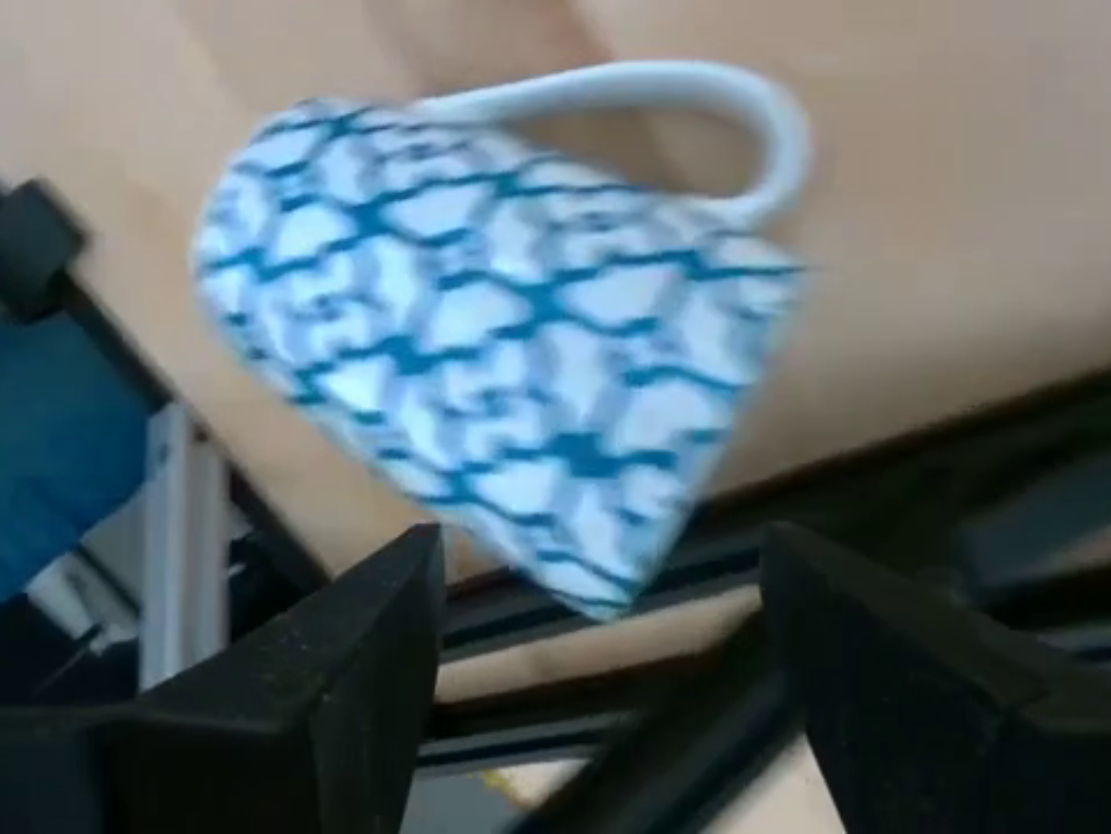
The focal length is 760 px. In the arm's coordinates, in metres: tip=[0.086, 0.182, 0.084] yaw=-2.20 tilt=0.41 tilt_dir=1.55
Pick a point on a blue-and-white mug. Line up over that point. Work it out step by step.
Blue-and-white mug: pixel (498, 381)
Going straight down, the gripper lands at: (645, 470)
Gap right in the image ≈ -0.027 m
Gap up in the image ≈ 0.010 m
Image right, in the arm's axes = (cos(yaw), sin(yaw)) = (cos(-2.20), sin(-2.20)) = (-0.589, -0.808)
Image up, in the arm's axes = (-sin(yaw), cos(yaw)) = (0.808, -0.589)
Move = gap right · image right + gap up · image up = -0.027 · (-0.589, -0.808) + 0.010 · (0.808, -0.589) = (0.024, 0.016) m
New position = tip + move = (0.086, 0.182) + (0.024, 0.016) = (0.110, 0.198) m
Length of the move = √(0.024² + 0.016²) = 0.029 m
Lined up before moving (within 0.02 m)? 0.029 ≥ 0.02, so no
